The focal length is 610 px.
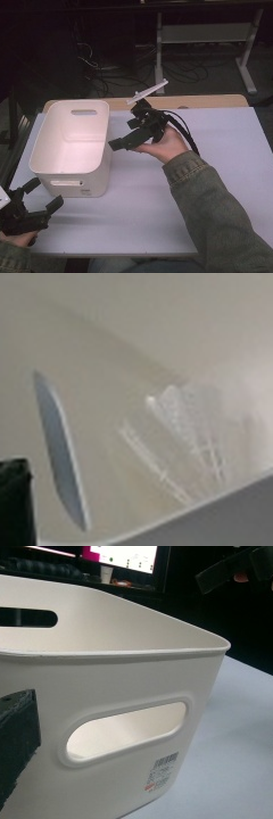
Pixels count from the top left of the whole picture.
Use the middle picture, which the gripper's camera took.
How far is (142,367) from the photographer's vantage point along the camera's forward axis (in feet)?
1.13

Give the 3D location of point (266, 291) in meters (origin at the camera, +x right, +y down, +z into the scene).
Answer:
(0.072, -0.066, 0.334)

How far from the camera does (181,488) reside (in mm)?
301

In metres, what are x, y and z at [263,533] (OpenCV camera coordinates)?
(0.037, 0.036, 0.173)

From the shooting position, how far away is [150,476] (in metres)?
0.31

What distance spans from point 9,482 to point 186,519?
0.253ft

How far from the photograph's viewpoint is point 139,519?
0.28 meters

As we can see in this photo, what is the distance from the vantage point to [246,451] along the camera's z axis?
334 mm

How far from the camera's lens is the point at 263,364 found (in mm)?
360

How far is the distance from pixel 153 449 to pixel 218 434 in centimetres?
3.4

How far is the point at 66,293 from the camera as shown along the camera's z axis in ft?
0.99

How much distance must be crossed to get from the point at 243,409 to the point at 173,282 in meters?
0.09

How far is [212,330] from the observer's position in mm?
344
